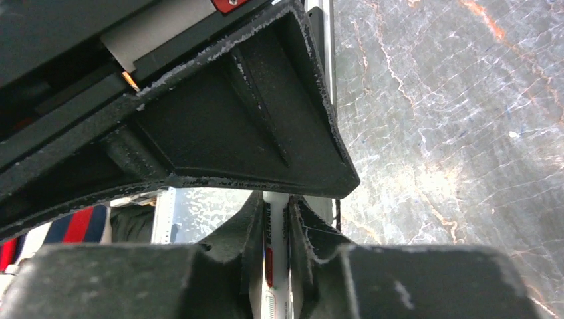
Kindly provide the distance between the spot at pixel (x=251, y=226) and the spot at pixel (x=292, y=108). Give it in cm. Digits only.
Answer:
4.1
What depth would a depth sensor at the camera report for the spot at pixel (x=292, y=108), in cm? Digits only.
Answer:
9.8
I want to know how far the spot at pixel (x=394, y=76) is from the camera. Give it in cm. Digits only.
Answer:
29.6
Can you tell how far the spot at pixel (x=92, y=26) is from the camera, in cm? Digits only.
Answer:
5.9
